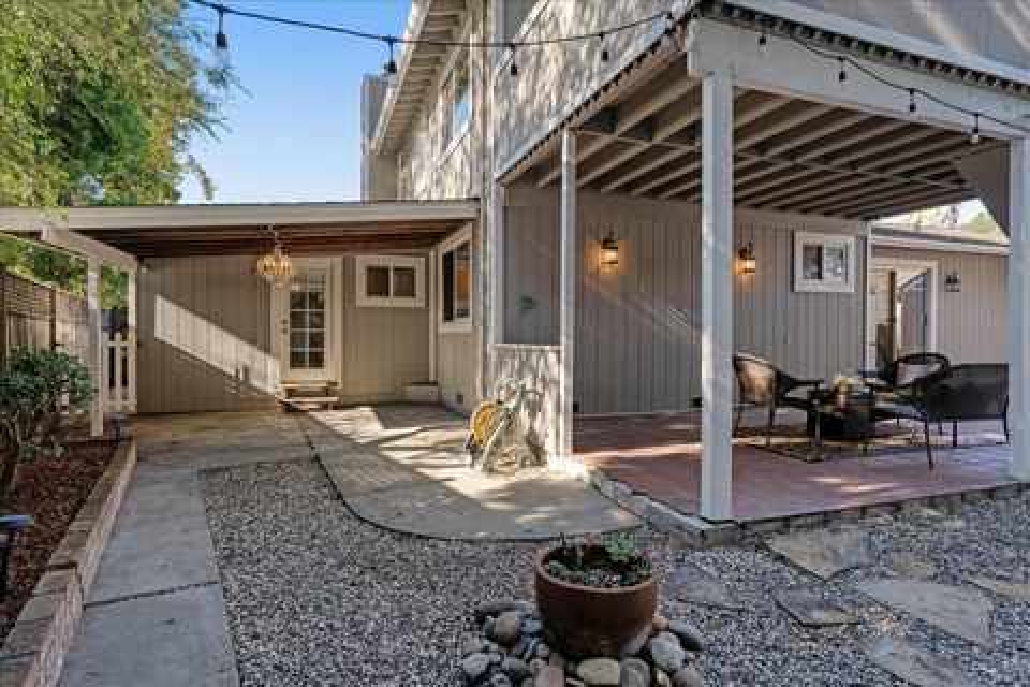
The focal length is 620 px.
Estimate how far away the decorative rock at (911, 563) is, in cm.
313.9
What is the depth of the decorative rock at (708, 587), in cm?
285.2
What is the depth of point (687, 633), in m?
2.357
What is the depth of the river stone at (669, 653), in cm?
218.8
